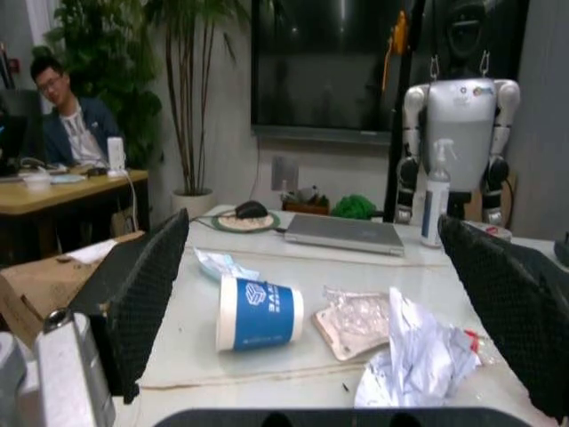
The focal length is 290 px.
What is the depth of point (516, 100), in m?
0.934
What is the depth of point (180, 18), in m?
2.382
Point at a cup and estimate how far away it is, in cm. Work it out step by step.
Position in the image: (259, 311)
Edge pixels: (218, 312), (303, 319)
Apparent size = sqrt((303 - 218)^2 + (319 - 312)^2) = 85 px
Actual size: about 12.1 cm
Distance from the camera = focal length * actual size / apparent size = 290 * 12.1 / 85 = 41.3 cm
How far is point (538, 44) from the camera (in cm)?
186.5
